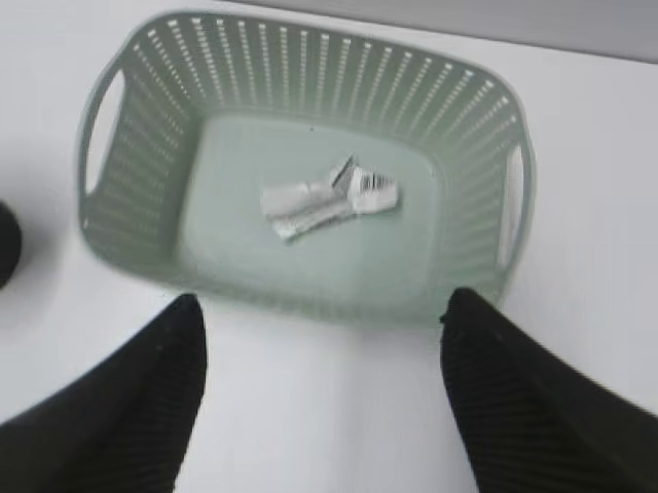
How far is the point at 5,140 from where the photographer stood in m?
0.31

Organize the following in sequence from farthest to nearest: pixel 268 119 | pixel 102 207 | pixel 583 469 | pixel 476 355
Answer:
1. pixel 268 119
2. pixel 102 207
3. pixel 476 355
4. pixel 583 469

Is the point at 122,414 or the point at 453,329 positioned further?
the point at 453,329

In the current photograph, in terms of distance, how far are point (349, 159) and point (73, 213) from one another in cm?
17.1

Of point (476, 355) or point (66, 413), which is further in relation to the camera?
point (476, 355)

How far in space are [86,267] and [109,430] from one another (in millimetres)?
256

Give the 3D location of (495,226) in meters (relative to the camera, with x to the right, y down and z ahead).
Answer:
(0.080, -0.001, 0.248)

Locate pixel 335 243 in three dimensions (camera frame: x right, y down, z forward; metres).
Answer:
(0.003, 0.010, 0.314)

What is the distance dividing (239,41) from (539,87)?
0.670 feet

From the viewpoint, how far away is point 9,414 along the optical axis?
11.16 inches

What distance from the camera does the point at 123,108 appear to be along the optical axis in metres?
0.25

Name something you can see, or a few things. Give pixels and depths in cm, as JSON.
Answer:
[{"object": "basket", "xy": [134, 154], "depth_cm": 26.7}, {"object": "waste paper", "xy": [329, 198], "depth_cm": 31.3}]

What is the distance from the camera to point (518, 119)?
0.806ft

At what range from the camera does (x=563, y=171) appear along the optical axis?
33.4 centimetres

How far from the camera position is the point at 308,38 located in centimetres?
25.7

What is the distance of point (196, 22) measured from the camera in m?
0.26

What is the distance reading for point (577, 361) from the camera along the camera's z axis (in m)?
0.31
